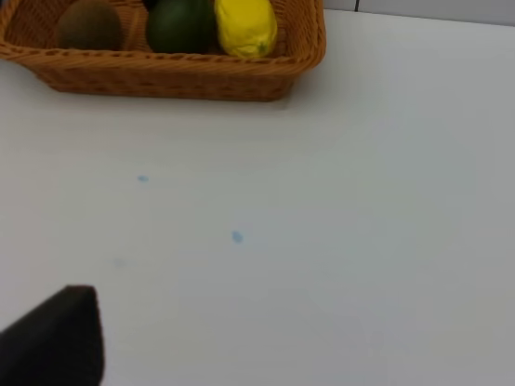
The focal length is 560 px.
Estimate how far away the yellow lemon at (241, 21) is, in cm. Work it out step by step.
Physical size ≈ 5.9 cm
Opposite edges: (217, 21), (276, 21)
Size in pixels = 276 - 217 = 59 px
Depth = focal length · physical size / size in pixels = 560 · 5.9 / 59 = 56.0 cm
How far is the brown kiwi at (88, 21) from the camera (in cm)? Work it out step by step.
Physical size ≈ 5.7 cm
Opposite edges: (59, 21), (120, 23)
Size in pixels = √((120 - 59)² + (23 - 21)²) = 61 px
Depth = focal length · physical size / size in pixels = 560 · 5.7 / 61 = 52.3 cm
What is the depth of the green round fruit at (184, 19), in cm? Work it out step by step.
Physical size ≈ 6.2 cm
Opposite edges: (148, 19), (214, 19)
Size in pixels = 214 - 148 = 66 px
Depth = focal length · physical size / size in pixels = 560 · 6.2 / 66 = 52.6 cm
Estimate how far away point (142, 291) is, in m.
0.413
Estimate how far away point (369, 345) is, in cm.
39.7
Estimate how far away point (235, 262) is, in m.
0.436
